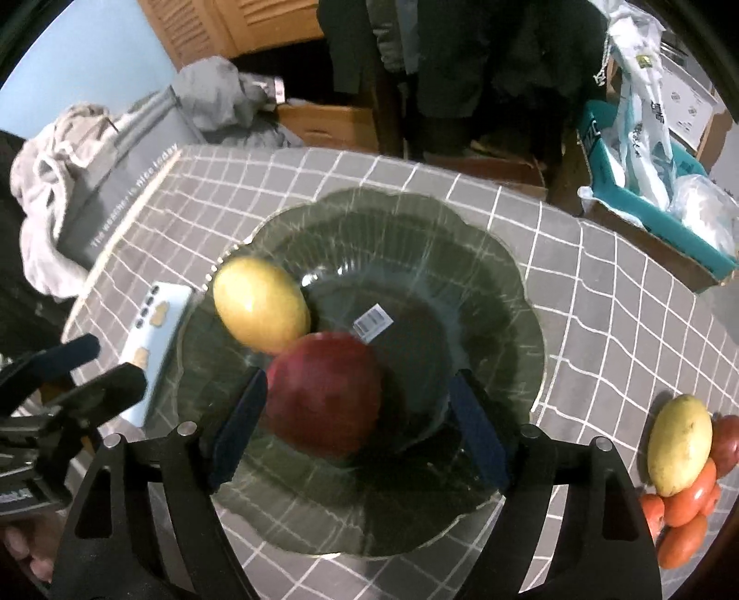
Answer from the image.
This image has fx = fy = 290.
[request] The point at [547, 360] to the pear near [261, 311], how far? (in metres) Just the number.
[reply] 0.189
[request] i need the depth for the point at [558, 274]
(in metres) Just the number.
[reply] 0.173
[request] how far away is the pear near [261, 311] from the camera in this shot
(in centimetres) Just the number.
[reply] 17.9
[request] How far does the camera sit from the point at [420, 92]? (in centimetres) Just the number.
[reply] 34.6
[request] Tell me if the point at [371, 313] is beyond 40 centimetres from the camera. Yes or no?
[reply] No
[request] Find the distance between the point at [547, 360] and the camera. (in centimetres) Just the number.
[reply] 15.0
